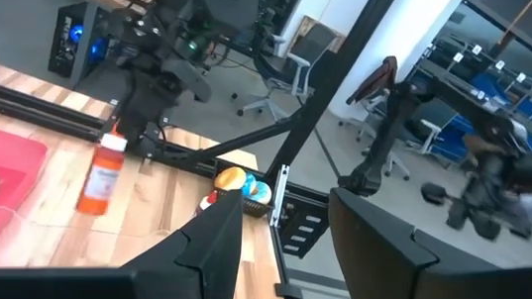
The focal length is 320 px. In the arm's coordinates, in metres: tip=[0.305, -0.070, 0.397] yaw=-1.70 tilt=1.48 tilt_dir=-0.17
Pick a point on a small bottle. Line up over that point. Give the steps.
Small bottle: at (107, 161)
Spot straight below the gripper: below the picture
Error right in the picture ≈ -0.123 m
Error up in the picture ≈ 0.237 m
Picture right, in the arm's axes = (cos(yaw), sin(yaw)) = (cos(-1.70), sin(-1.70)) = (-0.129, -0.992)
Picture up, in the arm's axes = (-sin(yaw), cos(yaw)) = (0.992, -0.129)
Move = error right × picture right + error up × picture up = -0.123 × (-0.129, -0.992) + 0.237 × (0.992, -0.129) = (0.251, 0.091) m
Goal = tip + move = (0.305, -0.070) + (0.251, 0.091) = (0.556, 0.021) m
Distance to move = √(0.251² + 0.091²) = 0.267 m
Lined up to begin with (within 0.02 m)? 0.267 ≥ 0.02, so no
